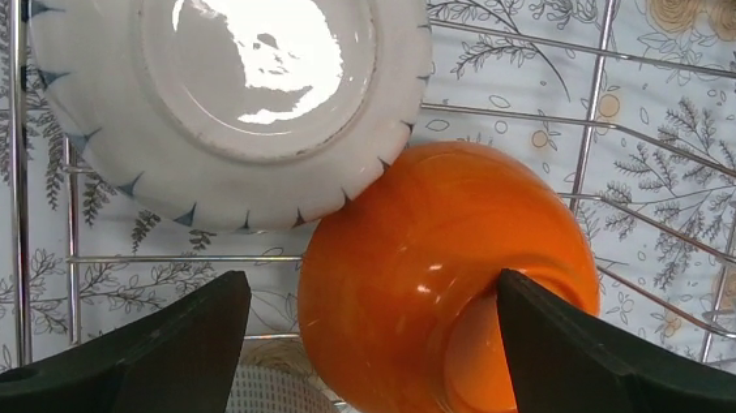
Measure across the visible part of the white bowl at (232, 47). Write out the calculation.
Actual size ≈ 9.7 cm
Opposite edges: (37, 64), (431, 64)
Size in pixels = 431 - 37 = 394 px
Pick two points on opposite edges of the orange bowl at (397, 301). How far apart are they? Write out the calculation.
Actual size ≈ 10.0 cm
Opposite edges: (361, 411), (526, 169)
Size in pixels = sqrt((526 - 361)^2 + (411 - 169)^2) = 293 px
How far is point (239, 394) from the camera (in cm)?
17.4
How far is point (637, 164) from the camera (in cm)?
26.4
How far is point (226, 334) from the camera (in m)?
0.13
